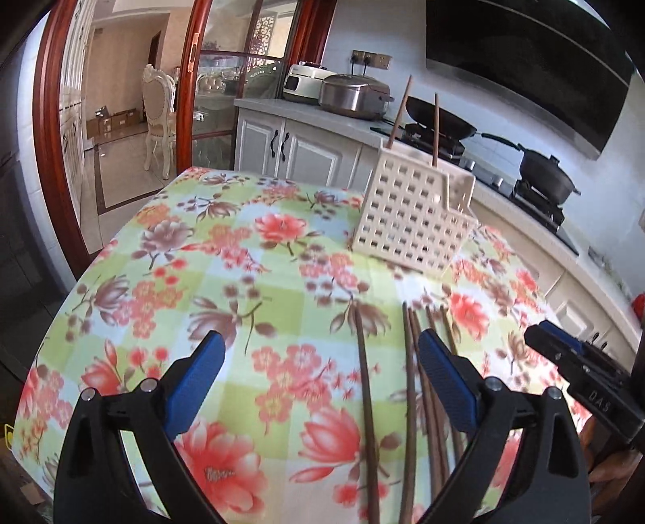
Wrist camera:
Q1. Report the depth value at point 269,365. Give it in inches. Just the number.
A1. 7.8

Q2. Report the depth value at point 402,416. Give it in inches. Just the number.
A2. 7.1

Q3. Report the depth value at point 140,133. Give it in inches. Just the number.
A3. 119.6

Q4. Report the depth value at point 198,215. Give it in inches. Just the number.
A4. 13.3

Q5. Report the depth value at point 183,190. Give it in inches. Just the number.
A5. 15.2

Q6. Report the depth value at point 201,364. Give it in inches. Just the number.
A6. 3.4

